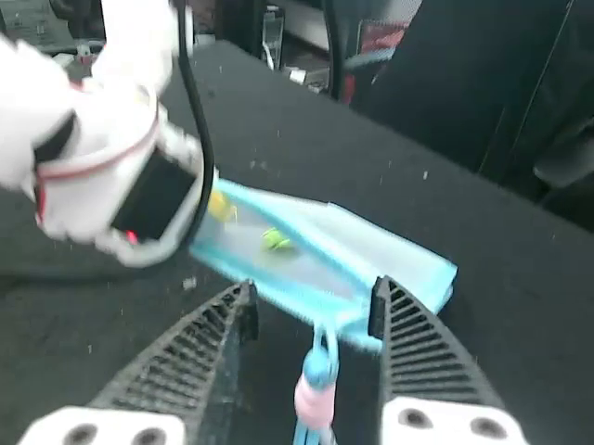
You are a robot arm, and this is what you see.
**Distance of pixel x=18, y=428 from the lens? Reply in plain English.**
Pixel x=18, y=428 sits about 22.6 centimetres away.

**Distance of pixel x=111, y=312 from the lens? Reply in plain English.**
Pixel x=111, y=312 sits about 28.2 centimetres away.

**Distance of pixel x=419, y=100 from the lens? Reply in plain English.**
Pixel x=419, y=100 sits about 71.2 centimetres away.

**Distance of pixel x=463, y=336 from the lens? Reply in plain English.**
Pixel x=463, y=336 sits about 30.0 centimetres away.

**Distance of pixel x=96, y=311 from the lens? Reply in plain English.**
Pixel x=96, y=311 sits about 28.2 centimetres away.

